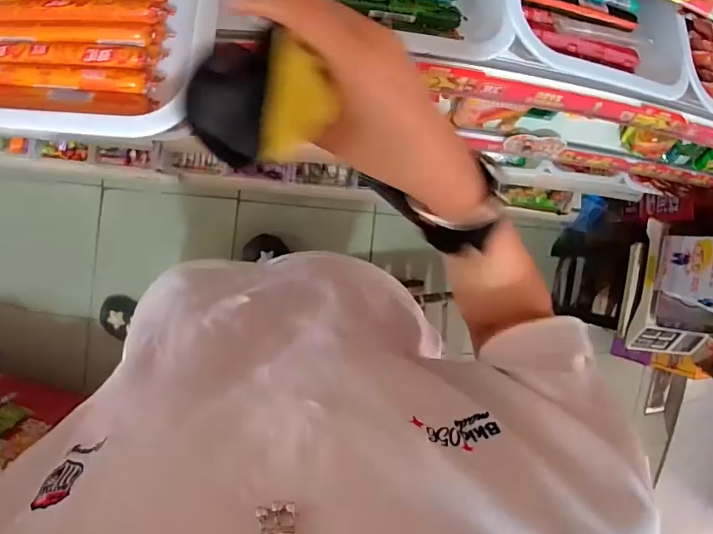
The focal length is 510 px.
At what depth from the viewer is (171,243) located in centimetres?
140.2

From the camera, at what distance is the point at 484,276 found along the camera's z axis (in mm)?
358

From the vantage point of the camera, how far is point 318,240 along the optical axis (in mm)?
1483

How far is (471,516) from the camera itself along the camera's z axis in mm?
217

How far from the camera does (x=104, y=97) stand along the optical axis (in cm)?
33.7

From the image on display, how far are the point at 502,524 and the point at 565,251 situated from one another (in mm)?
1574

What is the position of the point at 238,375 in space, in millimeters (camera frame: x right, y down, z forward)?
(-73, 71, 320)

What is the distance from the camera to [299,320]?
41.0cm

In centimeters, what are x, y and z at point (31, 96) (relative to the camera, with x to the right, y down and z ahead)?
(-24.8, -13.3, 32.3)

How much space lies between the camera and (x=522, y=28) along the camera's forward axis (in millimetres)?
390

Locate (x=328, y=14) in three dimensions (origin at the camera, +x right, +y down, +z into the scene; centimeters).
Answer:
(-0.7, -11.6, 21.9)

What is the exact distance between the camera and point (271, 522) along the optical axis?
21.4 cm

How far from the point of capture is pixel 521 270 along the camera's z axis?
1.199 feet
